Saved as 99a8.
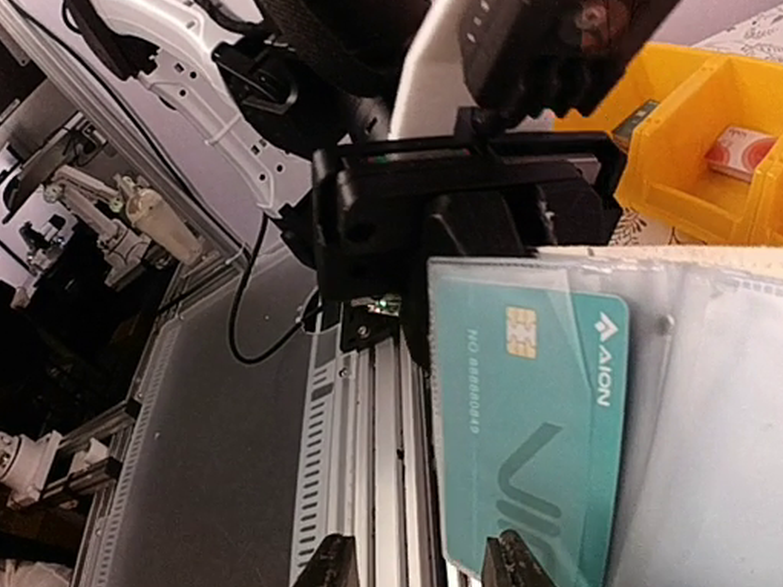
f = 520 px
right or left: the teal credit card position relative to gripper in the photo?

right

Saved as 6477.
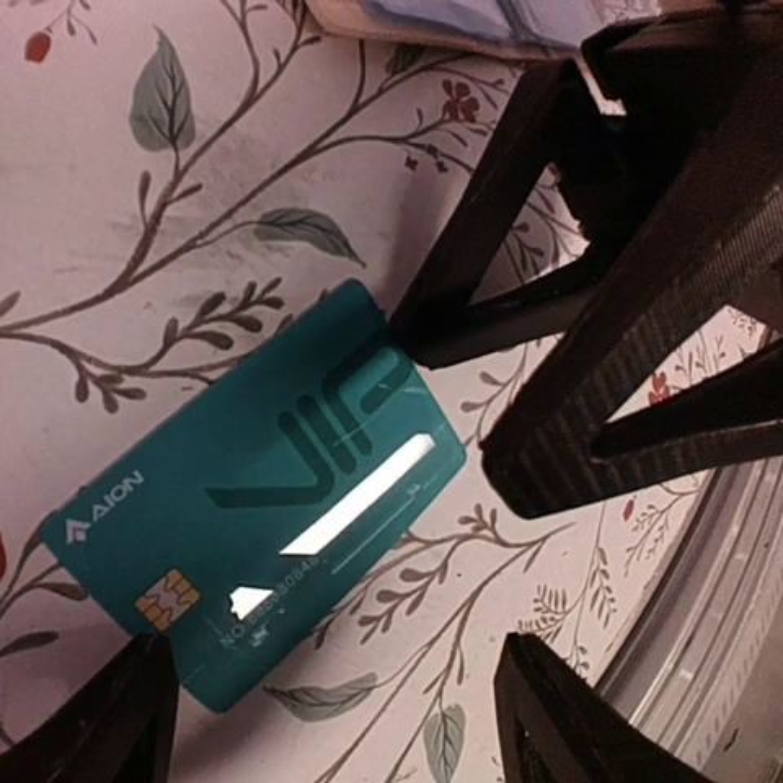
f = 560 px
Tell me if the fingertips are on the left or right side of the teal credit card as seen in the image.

right

